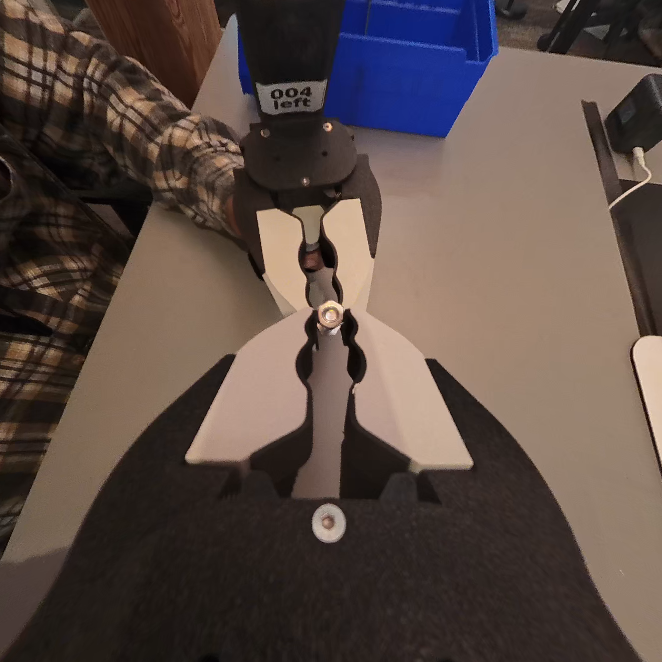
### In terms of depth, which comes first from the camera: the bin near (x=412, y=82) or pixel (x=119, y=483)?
That's pixel (x=119, y=483).

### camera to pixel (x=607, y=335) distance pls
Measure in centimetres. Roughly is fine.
I'd estimate 31 cm.

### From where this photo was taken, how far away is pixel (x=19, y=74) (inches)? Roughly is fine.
Estimated at 10 in.

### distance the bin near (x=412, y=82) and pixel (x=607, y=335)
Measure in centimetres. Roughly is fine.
About 36 cm apart.

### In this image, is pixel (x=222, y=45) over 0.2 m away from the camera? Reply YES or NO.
YES

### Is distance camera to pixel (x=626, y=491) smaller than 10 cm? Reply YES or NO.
NO

